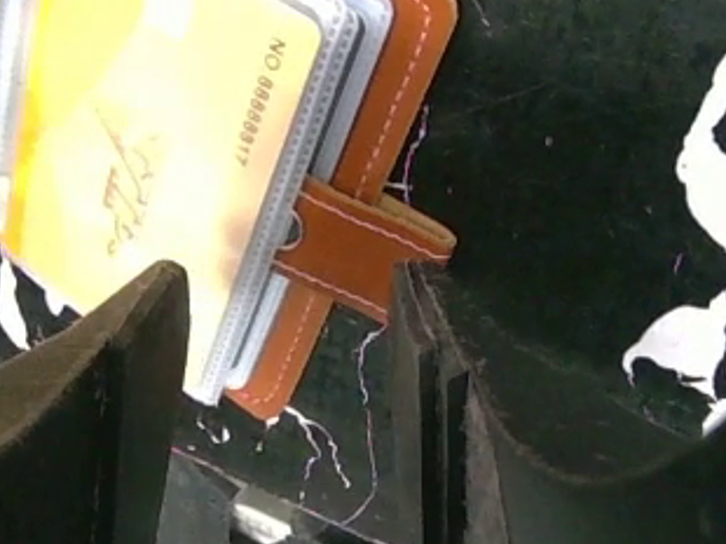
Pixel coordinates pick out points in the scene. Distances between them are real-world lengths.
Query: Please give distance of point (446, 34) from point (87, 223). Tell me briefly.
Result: About 8.3 cm.
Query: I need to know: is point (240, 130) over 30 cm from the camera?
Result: no
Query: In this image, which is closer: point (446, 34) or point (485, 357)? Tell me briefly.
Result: Point (485, 357) is nearer.
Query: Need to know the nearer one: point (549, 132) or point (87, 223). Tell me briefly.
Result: Point (549, 132), by the look of it.
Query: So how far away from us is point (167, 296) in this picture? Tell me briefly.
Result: Around 13.5 cm.
